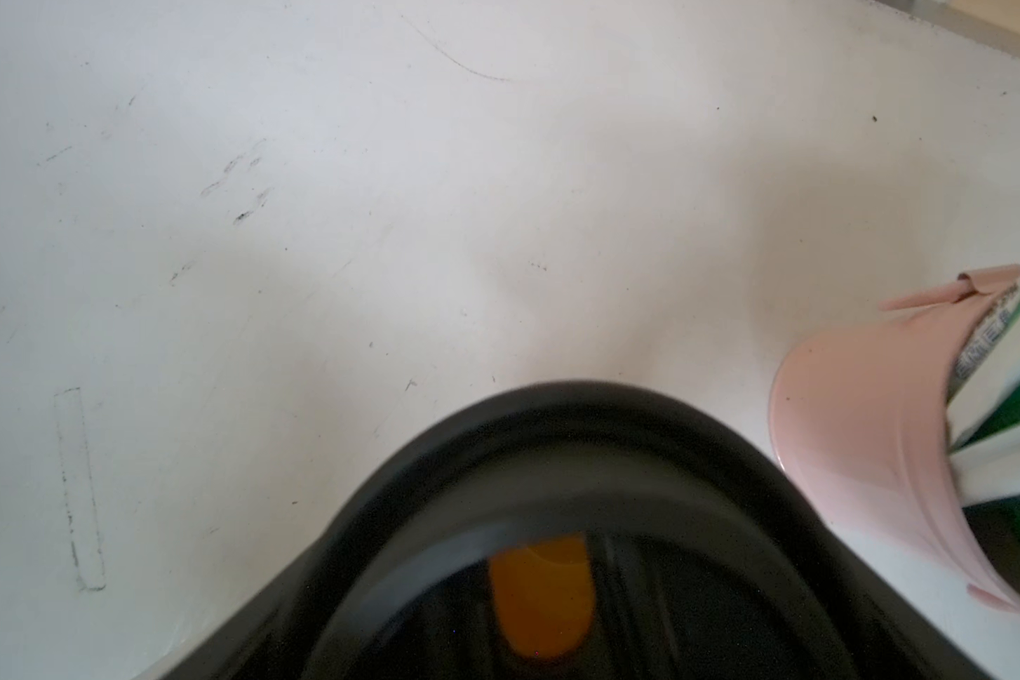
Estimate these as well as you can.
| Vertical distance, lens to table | 24.5 cm |
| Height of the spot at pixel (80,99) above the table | 0.0 cm |
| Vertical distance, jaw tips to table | 14.0 cm |
